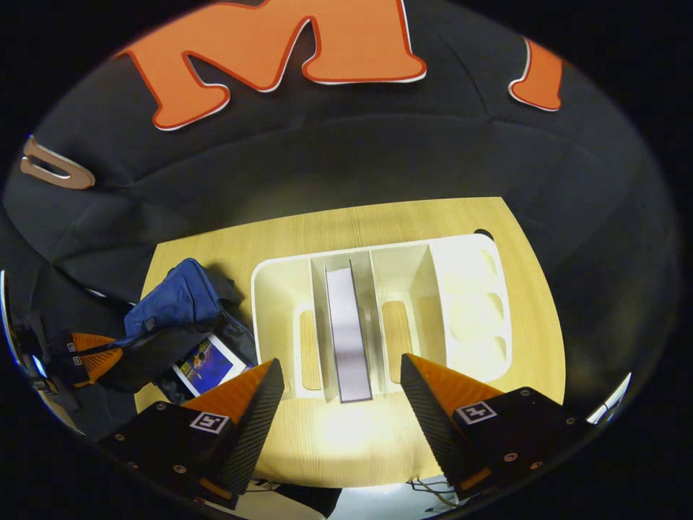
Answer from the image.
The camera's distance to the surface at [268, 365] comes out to 12.9 cm.
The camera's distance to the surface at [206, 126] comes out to 23.1 cm.
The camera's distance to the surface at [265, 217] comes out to 53.7 cm.
